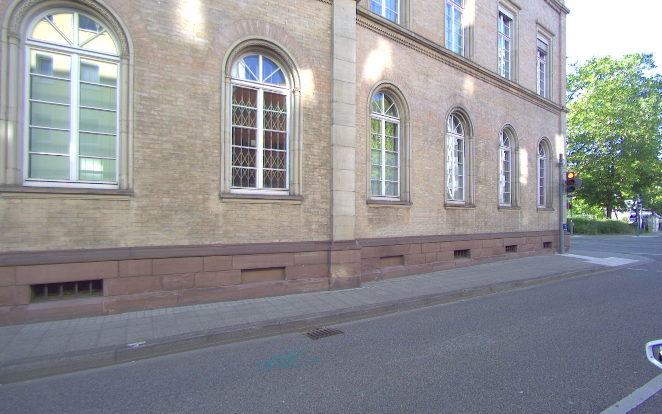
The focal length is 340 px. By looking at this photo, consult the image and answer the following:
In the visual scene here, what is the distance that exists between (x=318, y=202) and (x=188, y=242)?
251cm

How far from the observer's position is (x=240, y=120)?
6593 mm

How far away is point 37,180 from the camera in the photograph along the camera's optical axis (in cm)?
494

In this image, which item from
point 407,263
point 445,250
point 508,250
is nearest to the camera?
point 407,263

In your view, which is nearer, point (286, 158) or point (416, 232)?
point (286, 158)

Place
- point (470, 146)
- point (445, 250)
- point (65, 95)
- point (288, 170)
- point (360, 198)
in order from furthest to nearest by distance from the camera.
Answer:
point (470, 146) → point (445, 250) → point (360, 198) → point (288, 170) → point (65, 95)

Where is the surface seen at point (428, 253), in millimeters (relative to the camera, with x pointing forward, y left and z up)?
(9151, -2555, -1130)

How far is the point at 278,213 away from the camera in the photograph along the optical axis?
646 cm

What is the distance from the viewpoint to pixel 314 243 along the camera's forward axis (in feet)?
22.4

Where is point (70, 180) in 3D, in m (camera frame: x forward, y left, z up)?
(5.14, 3.98, 0.42)

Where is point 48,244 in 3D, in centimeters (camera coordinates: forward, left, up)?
(482, 405, -47)

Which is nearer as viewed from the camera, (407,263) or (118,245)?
(118,245)

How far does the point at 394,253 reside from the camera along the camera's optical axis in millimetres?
8483

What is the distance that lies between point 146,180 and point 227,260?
5.91 ft

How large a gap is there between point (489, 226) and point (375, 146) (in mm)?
5385

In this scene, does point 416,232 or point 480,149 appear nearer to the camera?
point 416,232

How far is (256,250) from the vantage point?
243 inches

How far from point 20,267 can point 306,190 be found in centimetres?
443

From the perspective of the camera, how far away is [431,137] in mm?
9413

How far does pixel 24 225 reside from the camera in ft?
15.5

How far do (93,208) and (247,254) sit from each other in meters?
2.41

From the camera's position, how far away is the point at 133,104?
209 inches

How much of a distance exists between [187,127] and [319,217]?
114 inches
